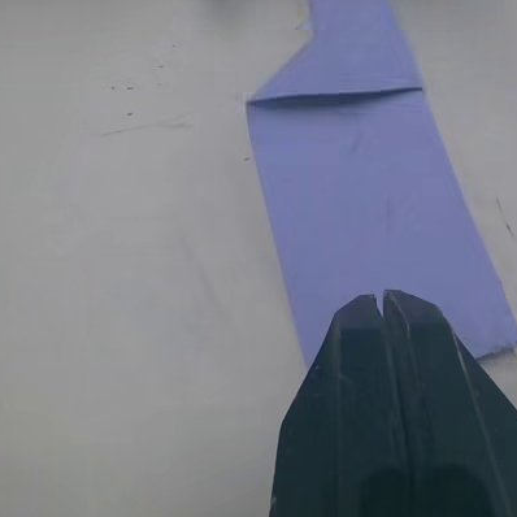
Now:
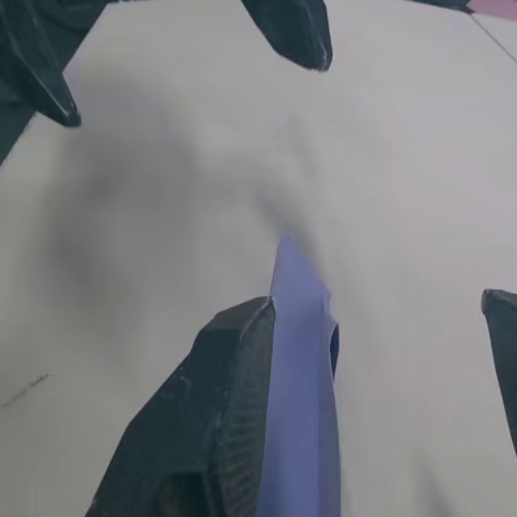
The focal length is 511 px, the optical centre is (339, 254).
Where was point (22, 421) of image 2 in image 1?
out of view
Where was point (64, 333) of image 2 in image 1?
[16, 177]
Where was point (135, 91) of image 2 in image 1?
out of view
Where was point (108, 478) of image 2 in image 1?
on the gripper
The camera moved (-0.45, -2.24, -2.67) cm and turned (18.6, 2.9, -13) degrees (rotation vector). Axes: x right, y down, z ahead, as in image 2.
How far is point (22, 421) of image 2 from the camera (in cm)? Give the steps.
Match in image 1: out of view, so can't triangulate
Estimated depth ≈ 14.1 cm
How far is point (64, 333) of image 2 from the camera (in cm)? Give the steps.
Match in image 1: (16, 177)
Lens distortion: too large to triangulate
Estimated depth ≈ 16.2 cm
